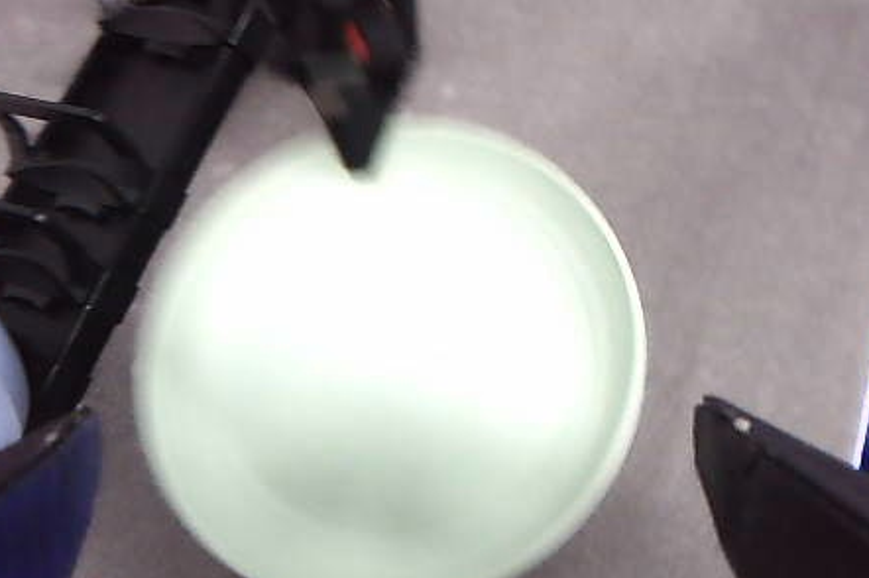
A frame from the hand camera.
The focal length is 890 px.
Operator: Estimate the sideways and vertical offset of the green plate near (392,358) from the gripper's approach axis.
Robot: 0.1 inches to the left / 3.6 inches down
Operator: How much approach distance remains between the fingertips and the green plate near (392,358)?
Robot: 7.9 inches
